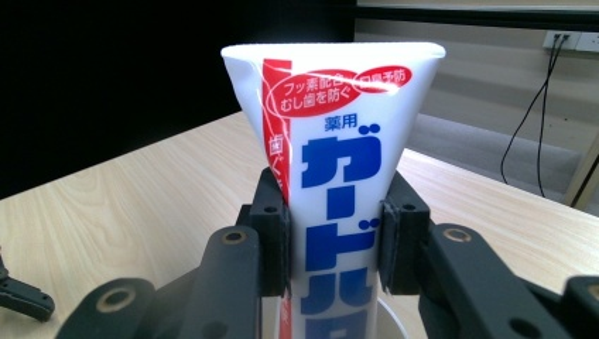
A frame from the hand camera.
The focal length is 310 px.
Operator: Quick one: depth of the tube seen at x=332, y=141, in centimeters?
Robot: 7.6 cm
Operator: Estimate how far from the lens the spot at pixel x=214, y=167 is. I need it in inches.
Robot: 16.7 in
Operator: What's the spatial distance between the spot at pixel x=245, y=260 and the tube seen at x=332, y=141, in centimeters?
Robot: 3.5 cm
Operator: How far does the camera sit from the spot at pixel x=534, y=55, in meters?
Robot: 1.070 m
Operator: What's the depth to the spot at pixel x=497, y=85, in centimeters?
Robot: 119.4 cm
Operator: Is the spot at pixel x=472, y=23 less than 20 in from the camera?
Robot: No
